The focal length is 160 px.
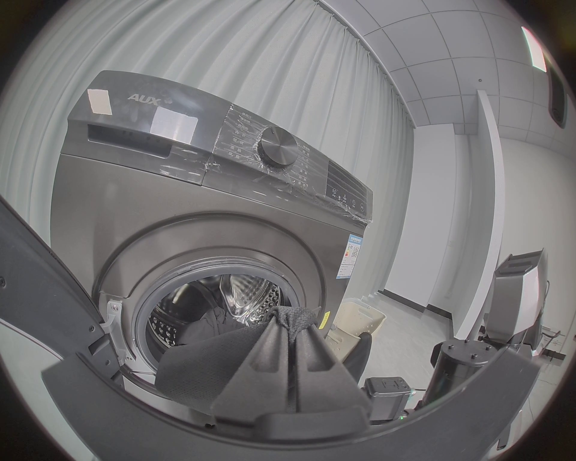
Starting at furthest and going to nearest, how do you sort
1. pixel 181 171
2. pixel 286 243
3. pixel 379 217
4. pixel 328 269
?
pixel 379 217 → pixel 328 269 → pixel 286 243 → pixel 181 171

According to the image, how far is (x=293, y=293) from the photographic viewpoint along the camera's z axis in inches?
11.71

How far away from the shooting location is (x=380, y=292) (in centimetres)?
204.6

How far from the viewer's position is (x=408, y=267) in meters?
1.845

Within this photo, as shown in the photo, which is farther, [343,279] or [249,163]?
[343,279]

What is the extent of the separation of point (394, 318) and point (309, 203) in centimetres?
183.0

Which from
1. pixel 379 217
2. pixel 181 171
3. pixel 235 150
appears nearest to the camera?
pixel 181 171

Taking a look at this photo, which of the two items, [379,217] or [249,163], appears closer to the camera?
[249,163]

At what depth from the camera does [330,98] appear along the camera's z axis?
904mm

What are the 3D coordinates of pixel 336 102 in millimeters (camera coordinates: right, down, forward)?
(365, -956, 941)

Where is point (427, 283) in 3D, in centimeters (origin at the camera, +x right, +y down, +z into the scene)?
(188.4, 73.0, 160.6)

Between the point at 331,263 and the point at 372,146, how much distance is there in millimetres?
1403

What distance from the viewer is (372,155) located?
1.251 meters

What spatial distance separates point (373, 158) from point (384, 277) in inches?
65.09

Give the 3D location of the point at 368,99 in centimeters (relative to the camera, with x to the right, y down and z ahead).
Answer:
(79.2, -128.7, 114.7)

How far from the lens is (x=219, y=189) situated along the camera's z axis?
0.602ft

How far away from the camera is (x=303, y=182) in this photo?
24.1 cm

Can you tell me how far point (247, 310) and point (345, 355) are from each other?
44.8 centimetres

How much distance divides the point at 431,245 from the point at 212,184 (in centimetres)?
256.3

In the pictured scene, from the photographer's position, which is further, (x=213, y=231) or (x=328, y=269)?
(x=328, y=269)

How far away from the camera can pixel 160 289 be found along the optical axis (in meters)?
0.168

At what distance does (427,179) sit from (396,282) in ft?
5.410

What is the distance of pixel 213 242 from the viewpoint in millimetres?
206
